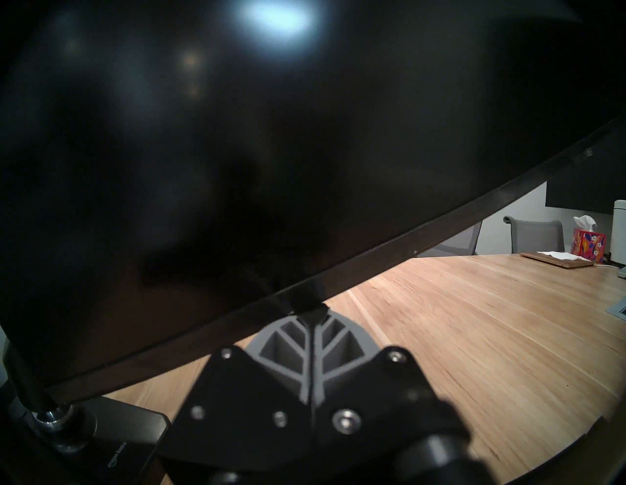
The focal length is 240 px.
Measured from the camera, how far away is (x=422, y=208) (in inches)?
4.38

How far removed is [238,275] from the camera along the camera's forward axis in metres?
0.098

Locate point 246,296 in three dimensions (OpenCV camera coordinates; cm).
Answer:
(-2.8, 2.4, 10.0)

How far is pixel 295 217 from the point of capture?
0.326 ft

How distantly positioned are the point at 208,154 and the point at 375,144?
70 millimetres

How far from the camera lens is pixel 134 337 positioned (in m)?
0.091

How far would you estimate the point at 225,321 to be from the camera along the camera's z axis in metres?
0.099

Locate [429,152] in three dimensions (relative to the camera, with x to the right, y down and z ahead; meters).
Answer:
(0.056, -0.042, 0.108)

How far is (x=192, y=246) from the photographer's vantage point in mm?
92

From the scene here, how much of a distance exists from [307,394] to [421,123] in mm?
120

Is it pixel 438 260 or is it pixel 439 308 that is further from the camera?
pixel 438 260

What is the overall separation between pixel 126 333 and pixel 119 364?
17 millimetres

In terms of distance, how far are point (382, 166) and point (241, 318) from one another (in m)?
0.091

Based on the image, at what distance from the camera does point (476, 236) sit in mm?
1193

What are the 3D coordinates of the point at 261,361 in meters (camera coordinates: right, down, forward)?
(-0.017, 0.040, 0.076)

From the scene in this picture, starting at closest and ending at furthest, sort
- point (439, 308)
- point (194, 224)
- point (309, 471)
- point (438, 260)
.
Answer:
point (309, 471) < point (194, 224) < point (439, 308) < point (438, 260)

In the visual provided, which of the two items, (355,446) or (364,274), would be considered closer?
(355,446)

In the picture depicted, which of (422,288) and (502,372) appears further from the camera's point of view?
(422,288)

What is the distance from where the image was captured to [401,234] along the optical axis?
4.35 inches

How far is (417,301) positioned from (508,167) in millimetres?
332

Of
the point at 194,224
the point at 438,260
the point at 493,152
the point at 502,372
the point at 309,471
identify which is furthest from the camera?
the point at 438,260

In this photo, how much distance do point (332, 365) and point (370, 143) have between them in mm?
92

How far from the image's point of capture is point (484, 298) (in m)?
0.415
